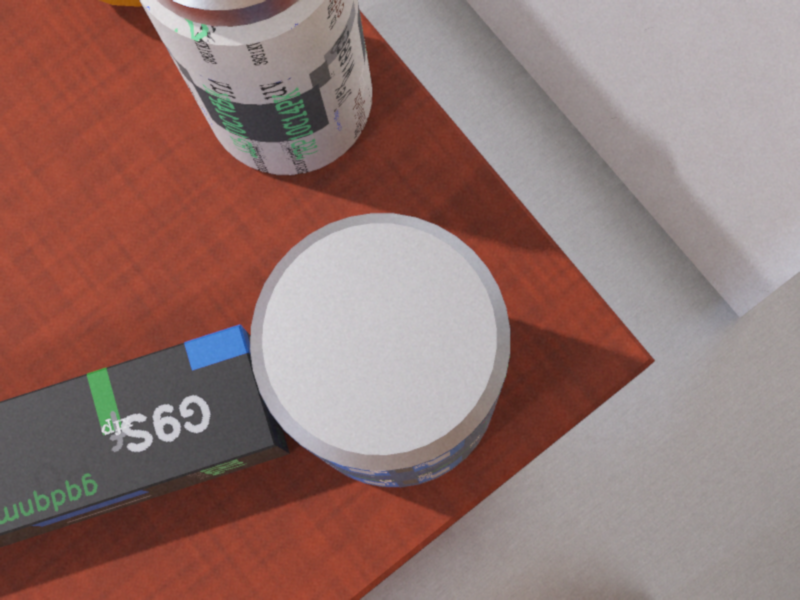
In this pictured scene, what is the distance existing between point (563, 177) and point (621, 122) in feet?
0.38

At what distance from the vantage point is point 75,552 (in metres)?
0.46

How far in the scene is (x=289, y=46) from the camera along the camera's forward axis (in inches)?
14.33

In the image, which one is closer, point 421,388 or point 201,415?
point 421,388

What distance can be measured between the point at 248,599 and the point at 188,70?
188 millimetres

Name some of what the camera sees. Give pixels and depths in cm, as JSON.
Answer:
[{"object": "can", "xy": [382, 348], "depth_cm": 35.8}]

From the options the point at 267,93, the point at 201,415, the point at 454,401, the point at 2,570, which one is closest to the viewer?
the point at 454,401

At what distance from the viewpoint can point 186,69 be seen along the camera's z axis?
391 mm

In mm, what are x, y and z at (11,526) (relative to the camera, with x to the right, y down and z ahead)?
(-129, 75, 424)

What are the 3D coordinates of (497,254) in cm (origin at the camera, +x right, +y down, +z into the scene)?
(3.6, -1.7, 47.4)

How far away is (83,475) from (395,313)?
0.446 ft

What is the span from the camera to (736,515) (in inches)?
42.86

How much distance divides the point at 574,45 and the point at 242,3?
0.72 meters

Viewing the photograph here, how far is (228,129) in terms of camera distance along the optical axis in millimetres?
437

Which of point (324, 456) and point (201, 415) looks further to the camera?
point (201, 415)

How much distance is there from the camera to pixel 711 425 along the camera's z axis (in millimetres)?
1104

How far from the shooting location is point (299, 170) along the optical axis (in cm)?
47.3

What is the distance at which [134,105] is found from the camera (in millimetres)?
490
